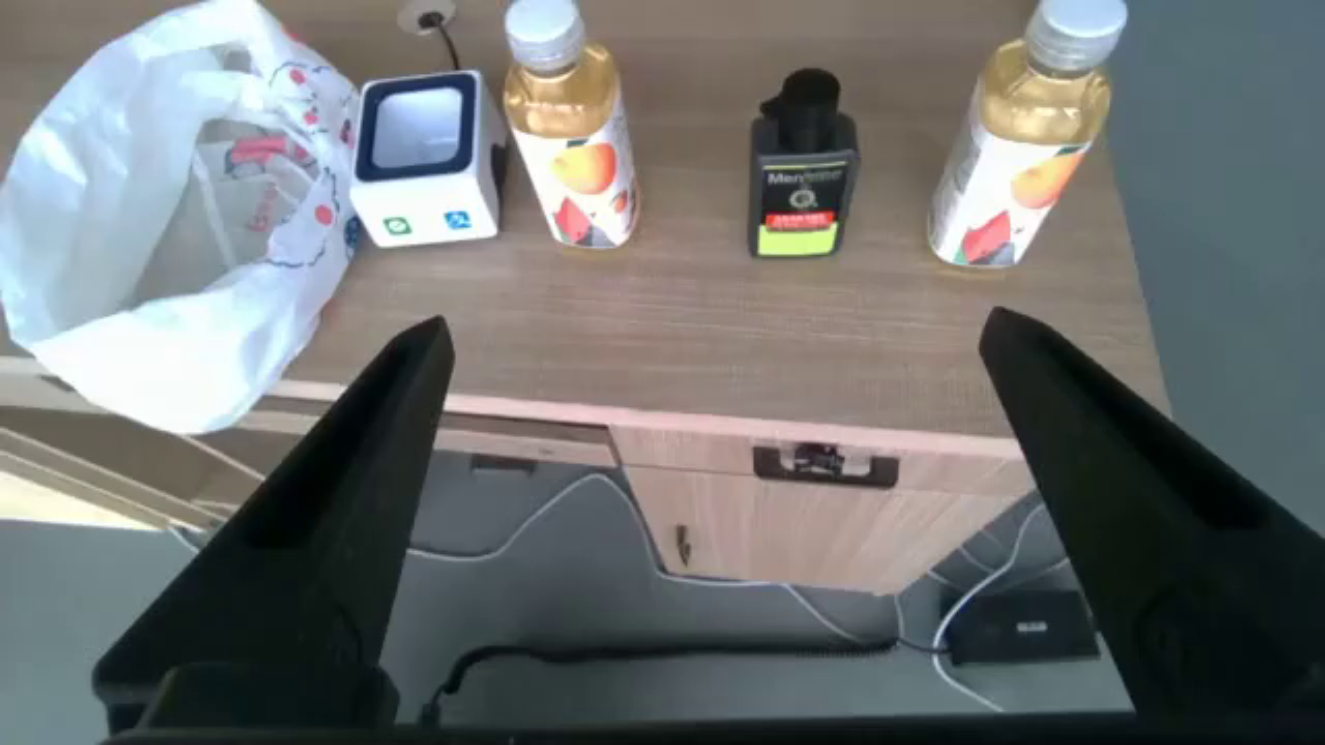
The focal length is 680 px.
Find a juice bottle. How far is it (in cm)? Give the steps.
Location: (568, 135)
Opposite edges: (512, 133), (625, 114)
Size in the image = √((625 - 512)² + (133 - 114)²) = 115 px
Real size ≈ 6.7 cm
Distance = focal length × real size / size in the image = 680 × 6.7 / 115 = 39.6 cm
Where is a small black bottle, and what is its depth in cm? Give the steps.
Location: (802, 176)
Opposite edges: (753, 161), (858, 166)
Size in the image = √((858 - 753)² + (166 - 161)²) = 105 px
Real size ≈ 6.1 cm
Distance = focal length × real size / size in the image = 680 × 6.1 / 105 = 39.5 cm
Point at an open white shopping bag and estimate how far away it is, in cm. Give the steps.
Location: (166, 249)
Opposite edges: (54, 375), (317, 52)
Size in the image = √((317 - 54)² + (375 - 52)²) = 417 px
Real size ≈ 30.7 cm
Distance = focal length × real size / size in the image = 680 × 30.7 / 417 = 50.1 cm
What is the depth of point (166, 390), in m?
0.438
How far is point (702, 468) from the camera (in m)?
0.557
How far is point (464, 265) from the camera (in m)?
0.512
